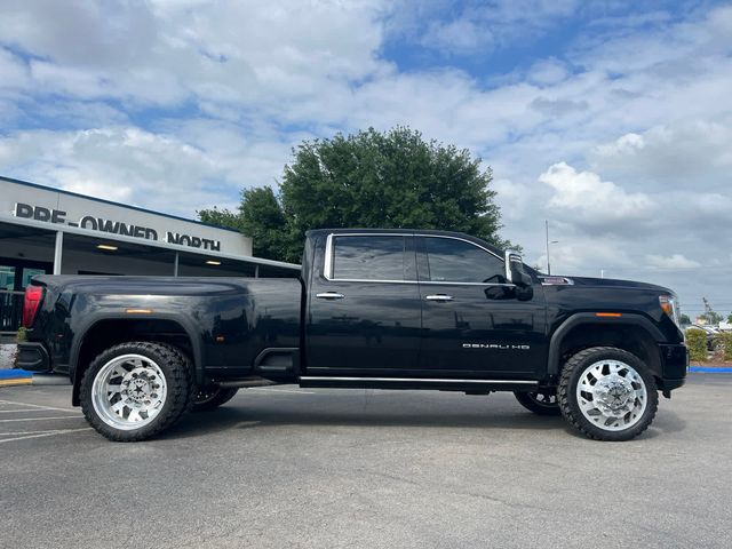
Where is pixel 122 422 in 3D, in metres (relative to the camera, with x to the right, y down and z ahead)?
(-2.19, 1.33, 5.24)

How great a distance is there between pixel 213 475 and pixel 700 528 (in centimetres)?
305

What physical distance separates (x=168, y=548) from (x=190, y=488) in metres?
0.95

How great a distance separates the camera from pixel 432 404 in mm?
7758

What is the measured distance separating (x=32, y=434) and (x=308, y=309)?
285cm

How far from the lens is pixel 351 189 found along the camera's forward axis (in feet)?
88.5

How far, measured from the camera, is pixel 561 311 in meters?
5.51

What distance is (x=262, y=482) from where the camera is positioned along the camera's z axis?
394cm

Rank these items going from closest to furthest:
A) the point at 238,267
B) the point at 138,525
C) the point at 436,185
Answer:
the point at 138,525 → the point at 238,267 → the point at 436,185

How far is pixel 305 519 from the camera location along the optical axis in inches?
128

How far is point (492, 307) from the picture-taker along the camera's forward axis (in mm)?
5496

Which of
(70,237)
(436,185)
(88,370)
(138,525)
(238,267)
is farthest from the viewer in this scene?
(436,185)

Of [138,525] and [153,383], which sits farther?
[153,383]

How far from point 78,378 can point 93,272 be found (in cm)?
1651

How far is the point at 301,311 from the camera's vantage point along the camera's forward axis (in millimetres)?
5434

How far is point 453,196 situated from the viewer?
27.5 meters

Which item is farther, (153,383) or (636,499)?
(153,383)

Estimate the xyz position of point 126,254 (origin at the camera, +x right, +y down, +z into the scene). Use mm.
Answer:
(-7901, -660, 19203)

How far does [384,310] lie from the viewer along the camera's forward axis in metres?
5.47

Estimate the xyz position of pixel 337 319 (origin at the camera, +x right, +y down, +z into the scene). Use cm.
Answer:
(-26, 42, 546)

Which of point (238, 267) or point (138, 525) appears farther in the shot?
point (238, 267)

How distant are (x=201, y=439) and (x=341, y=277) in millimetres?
1966

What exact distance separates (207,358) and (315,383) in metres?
1.02
